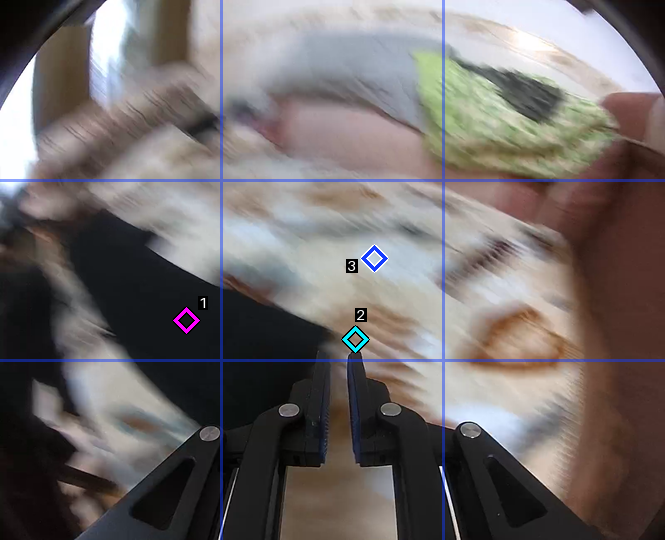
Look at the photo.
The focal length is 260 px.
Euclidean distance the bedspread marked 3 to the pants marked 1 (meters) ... 0.224
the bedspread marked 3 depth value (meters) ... 0.308
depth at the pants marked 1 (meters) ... 0.226
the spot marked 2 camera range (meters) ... 0.228
